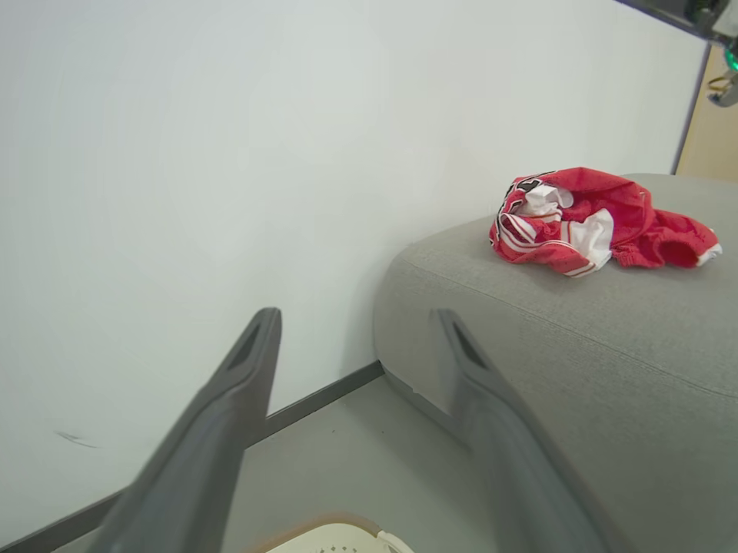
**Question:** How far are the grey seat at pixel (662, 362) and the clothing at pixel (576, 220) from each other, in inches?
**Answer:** 9.2 in

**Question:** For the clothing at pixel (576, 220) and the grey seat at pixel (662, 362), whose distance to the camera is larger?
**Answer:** the clothing

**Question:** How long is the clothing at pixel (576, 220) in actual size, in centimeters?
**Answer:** 22.9 cm

